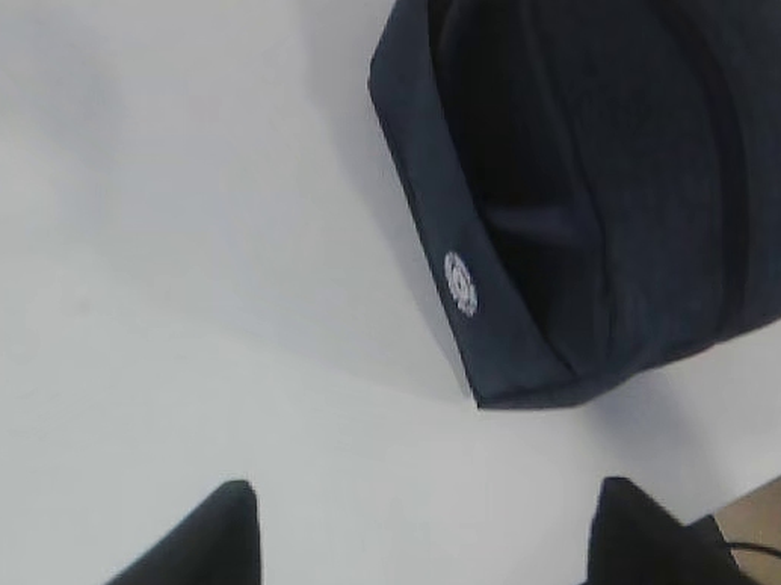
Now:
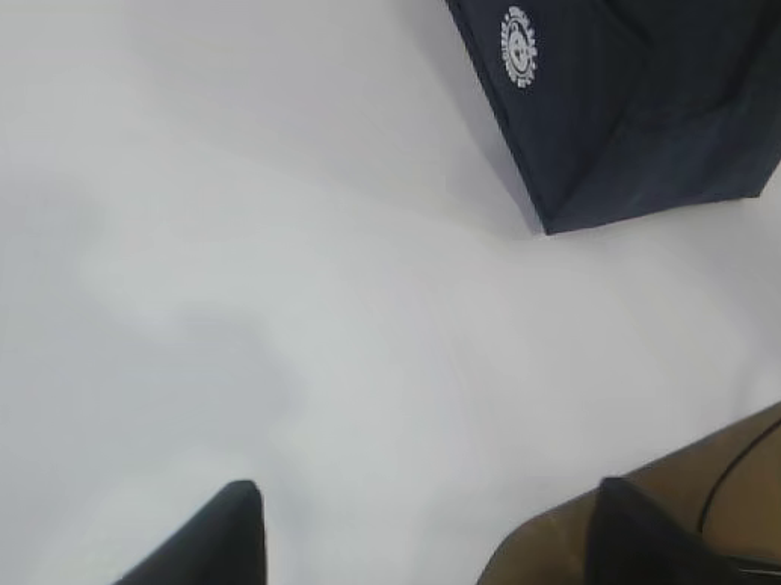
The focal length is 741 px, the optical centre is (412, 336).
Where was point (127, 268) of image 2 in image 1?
[101, 477]
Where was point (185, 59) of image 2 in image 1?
[132, 247]
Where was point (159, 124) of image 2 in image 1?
[114, 322]
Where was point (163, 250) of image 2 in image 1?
[133, 457]
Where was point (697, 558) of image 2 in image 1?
on the gripper
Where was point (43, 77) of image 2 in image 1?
out of view
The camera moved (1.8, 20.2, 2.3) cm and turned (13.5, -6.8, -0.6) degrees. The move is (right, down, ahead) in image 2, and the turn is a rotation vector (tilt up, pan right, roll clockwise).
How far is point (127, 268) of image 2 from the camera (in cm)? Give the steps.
In image 1: (101, 477)
Lens distortion: small
Corrected for the turn = (101, 477) rotated by (-13.5, 6.8, 0.6) degrees = (179, 657)
Parallax in y = 657 - 268 = 389 px
Pixels from centre = 657 - 336 = 321 px
Depth = (focal length · move down - pixels from centre · move ahead) / parallax = (741 · 20.2 - 321 · 2.3) / 389 = (14968.2 - 738.3) / 389 = 14229.9 / 389 = 36.6 cm
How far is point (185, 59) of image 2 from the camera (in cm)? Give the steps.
In image 1: (132, 247)
Lens distortion: small
Corrected for the turn = (132, 247) rotated by (-13.5, 6.8, 0.6) degrees = (229, 420)
Parallax in y = 420 - 59 = 361 px
Pixels from centre = 420 - 336 = 84 px
Depth = (focal length · move down - pixels from centre · move ahead) / parallax = (741 · 20.2 - 84 · 2.3) / 361 = (14968.2 - 193.2) / 361 = 14775 / 361 = 40.9 cm
